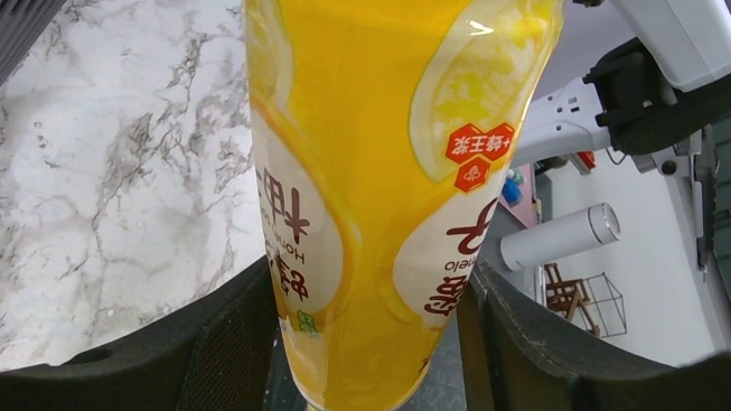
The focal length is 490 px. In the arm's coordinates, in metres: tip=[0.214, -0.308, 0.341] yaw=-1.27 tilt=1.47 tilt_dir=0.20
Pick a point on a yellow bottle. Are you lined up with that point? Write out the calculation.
Yellow bottle: pixel (405, 17)
Going straight down, the gripper lands at: (45, 400)
Error right in the image ≈ -0.058 m (as if seen from straight overhead; perspective puts the point's pixel right of the landing spot)
Error up in the image ≈ -0.001 m
Image right, in the arm's axes = (cos(yaw), sin(yaw)) = (cos(-1.27), sin(-1.27)) = (0.296, -0.955)
Image up, in the arm's axes = (-sin(yaw), cos(yaw)) = (0.955, 0.296)
Move = error right * image right + error up * image up = -0.058 * (0.296, -0.955) + (-0.001) * (0.955, 0.296) = (-0.018, 0.055) m
New position = tip + move = (0.214, -0.308) + (-0.018, 0.055) = (0.196, -0.253) m
Length of the move = sqrt((-0.018)^2 + 0.055^2) = 0.058 m
Lined up (within 0.02 m)? 0.058 >= 0.02, so no
